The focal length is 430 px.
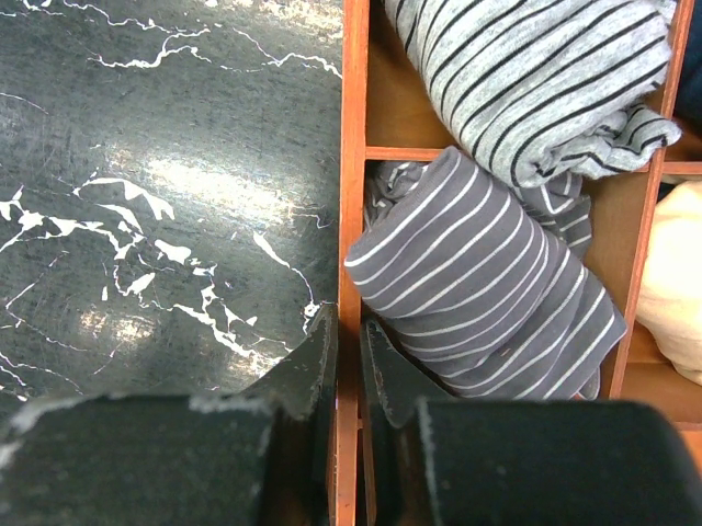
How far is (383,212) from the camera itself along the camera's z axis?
0.12 meters

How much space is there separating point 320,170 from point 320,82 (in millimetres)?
32

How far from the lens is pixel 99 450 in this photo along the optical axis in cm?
3.1

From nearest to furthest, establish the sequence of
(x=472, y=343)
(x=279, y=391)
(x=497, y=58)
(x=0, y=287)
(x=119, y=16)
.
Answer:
(x=279, y=391) → (x=497, y=58) → (x=472, y=343) → (x=119, y=16) → (x=0, y=287)

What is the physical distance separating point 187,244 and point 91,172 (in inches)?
1.78

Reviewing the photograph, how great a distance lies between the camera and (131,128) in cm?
16.2

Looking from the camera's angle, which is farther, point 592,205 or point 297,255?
point 297,255

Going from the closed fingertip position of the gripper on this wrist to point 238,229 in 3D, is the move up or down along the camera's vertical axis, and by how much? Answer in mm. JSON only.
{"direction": "up", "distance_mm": 35}

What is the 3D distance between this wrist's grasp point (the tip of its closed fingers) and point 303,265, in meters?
0.04

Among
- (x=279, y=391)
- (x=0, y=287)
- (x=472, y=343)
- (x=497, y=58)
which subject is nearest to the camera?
(x=279, y=391)

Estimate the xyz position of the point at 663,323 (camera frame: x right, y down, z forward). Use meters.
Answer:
(0.108, 0.020, 0.149)

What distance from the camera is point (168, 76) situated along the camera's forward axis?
158 mm

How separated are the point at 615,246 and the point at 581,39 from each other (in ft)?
0.21

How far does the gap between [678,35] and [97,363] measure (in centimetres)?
23.7

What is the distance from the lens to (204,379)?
18.8 centimetres

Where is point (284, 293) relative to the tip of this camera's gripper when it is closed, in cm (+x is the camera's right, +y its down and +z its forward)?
(-2.8, -0.9, 2.9)

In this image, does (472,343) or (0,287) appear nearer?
(472,343)

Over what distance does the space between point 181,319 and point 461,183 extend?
13.0 centimetres

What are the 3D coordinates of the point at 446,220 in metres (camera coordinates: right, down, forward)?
(0.024, -0.012, 0.113)

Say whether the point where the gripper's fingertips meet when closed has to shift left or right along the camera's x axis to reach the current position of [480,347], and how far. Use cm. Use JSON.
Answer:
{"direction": "right", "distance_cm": 3.9}

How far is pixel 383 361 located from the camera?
99mm

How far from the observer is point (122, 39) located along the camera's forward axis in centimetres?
15.5

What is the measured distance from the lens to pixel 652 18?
10.3 centimetres

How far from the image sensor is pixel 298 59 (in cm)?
15.7

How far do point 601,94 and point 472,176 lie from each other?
36 millimetres

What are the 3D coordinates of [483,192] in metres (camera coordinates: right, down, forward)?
(0.034, -0.020, 0.113)

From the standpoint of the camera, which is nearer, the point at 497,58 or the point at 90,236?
the point at 497,58
